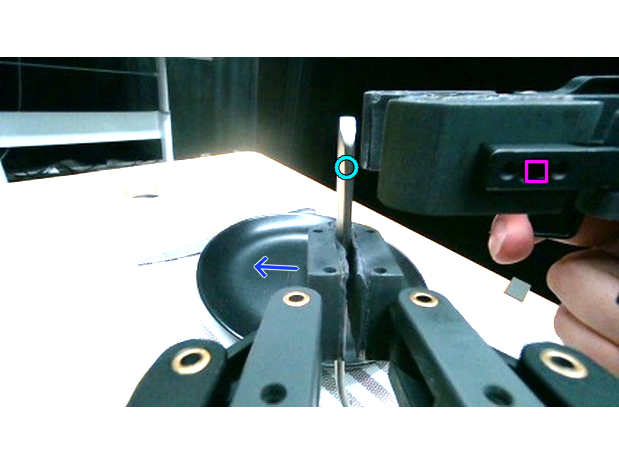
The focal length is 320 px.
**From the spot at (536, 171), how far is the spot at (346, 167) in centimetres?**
approximately 4.6 cm

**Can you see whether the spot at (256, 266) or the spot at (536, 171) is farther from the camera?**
the spot at (256, 266)

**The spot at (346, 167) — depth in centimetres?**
approximately 9.3 cm

